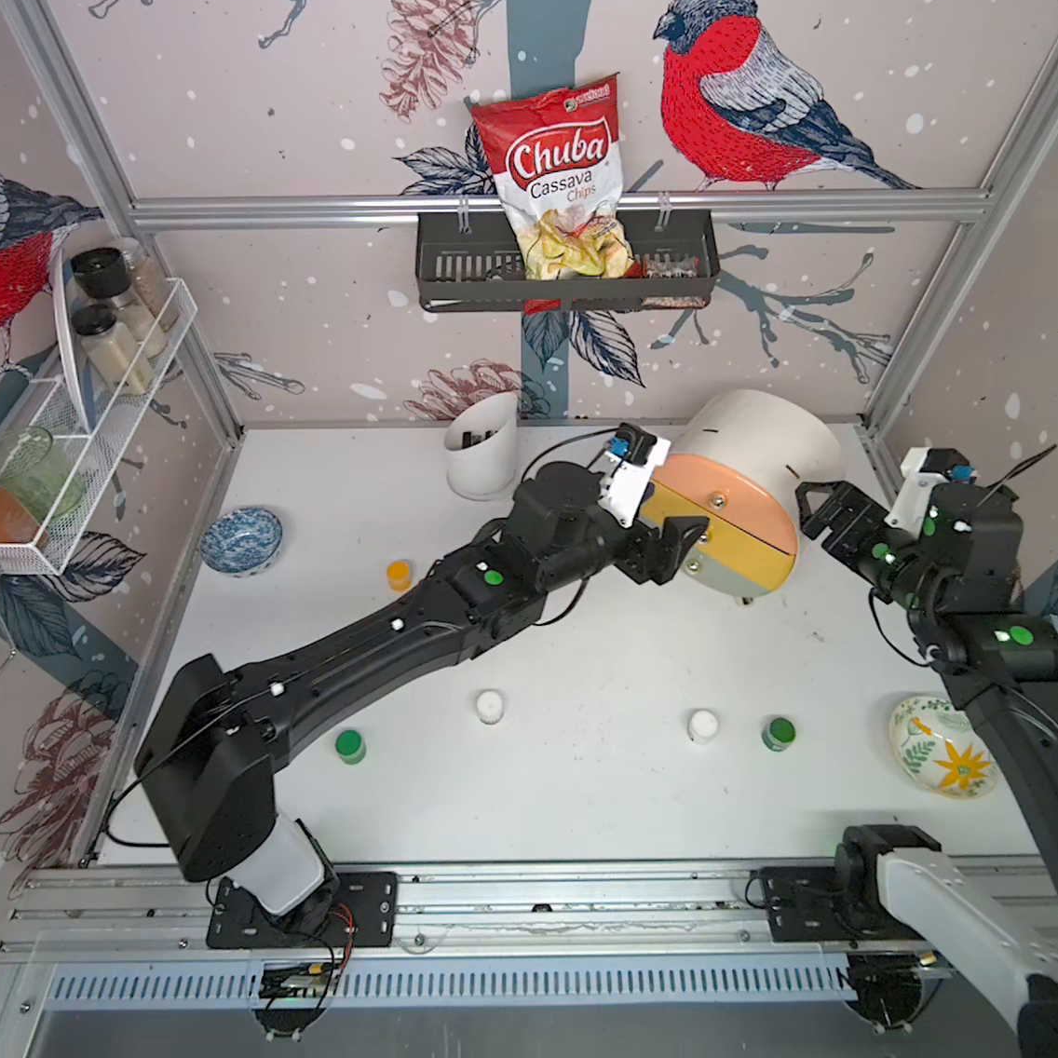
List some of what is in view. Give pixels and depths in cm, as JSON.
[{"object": "green paint can", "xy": [779, 735], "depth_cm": 83.9}, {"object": "white utensil holder cup", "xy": [481, 434], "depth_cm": 110.8}, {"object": "blue patterned bowl", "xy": [243, 541], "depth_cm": 104.8}]
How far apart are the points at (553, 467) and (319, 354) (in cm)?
72.2
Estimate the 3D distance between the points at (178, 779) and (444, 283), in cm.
68.8
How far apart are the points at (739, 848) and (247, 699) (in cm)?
62.6
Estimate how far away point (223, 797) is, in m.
0.408
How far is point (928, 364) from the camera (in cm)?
113.3
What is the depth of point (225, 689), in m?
0.444
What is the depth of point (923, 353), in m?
1.126
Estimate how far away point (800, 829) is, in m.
0.799
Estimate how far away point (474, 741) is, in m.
0.876
